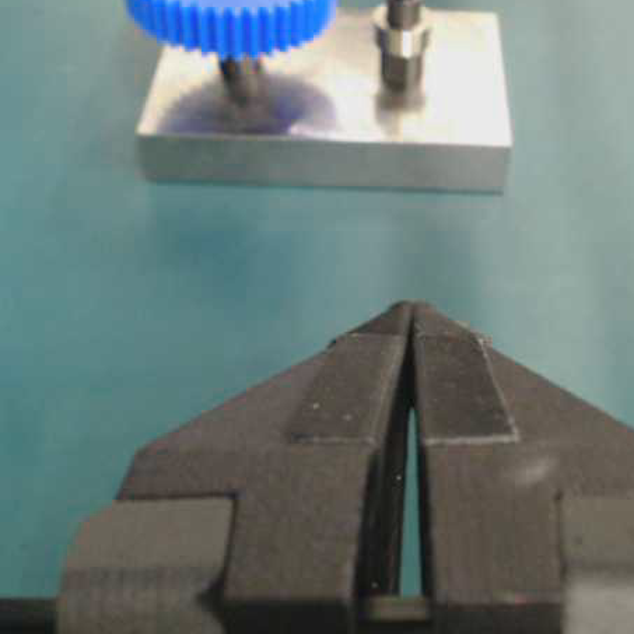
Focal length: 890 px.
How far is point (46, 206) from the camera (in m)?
0.36
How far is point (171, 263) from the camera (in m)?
0.34
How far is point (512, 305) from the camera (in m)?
0.34
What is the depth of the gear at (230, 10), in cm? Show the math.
Actual size: about 7.9 cm
Endpoints: (129, 10), (333, 10)
Size in the image = 333 - 129 = 204 px
Depth = focal length * actual size / size in the image = 890 * 7.9 / 204 = 34.5 cm
